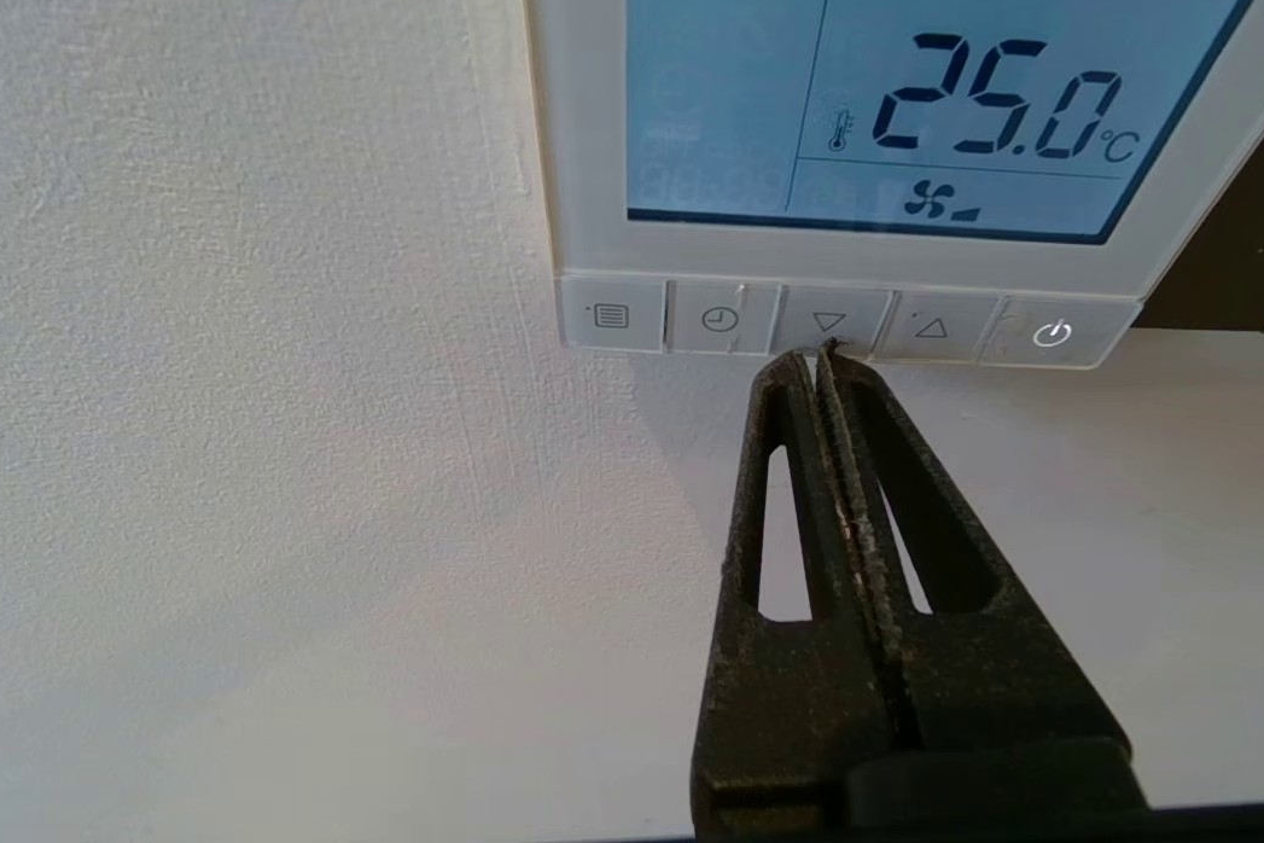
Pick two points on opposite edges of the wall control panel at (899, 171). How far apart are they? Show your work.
Actual size ≈ 8.3 cm
Edges: (547, 171), (1238, 171)
Size in pixels = 1238 - 547 = 691 px
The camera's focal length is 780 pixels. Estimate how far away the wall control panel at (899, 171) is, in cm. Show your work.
Distance = focal length × actual size / size in pixels = 780 × 8.3 / 691 = 9.4 cm
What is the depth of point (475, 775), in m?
0.31
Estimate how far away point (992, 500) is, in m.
0.18
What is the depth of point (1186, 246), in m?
0.11
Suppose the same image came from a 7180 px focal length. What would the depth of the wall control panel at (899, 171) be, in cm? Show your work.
Distance = focal length × actual size / size in pixels = 7180 × 8.3 / 691 = 86.2 cm
